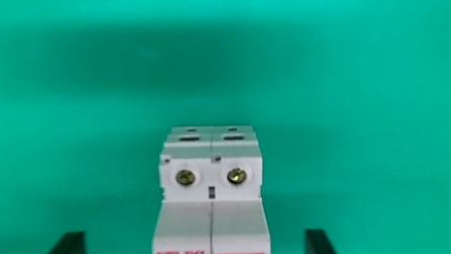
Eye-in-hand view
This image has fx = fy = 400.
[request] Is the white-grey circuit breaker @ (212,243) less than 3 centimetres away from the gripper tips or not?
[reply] no
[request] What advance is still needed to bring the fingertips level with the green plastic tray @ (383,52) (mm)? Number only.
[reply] 13
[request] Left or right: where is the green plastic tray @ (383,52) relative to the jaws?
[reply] right
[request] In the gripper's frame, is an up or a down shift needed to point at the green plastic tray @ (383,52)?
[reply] up
